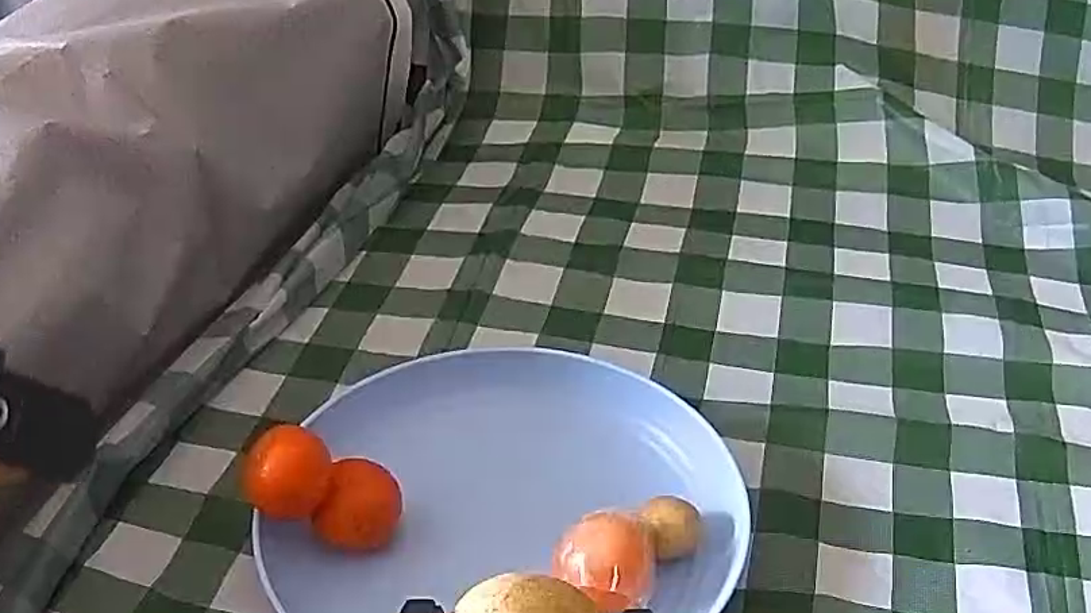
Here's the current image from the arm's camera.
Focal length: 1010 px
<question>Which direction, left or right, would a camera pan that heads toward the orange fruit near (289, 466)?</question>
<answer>left</answer>
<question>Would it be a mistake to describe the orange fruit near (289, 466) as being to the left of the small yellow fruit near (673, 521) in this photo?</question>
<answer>no</answer>
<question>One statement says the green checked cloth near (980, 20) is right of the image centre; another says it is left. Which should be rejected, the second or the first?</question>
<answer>the second</answer>
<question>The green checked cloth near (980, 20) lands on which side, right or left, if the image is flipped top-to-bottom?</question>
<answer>right</answer>
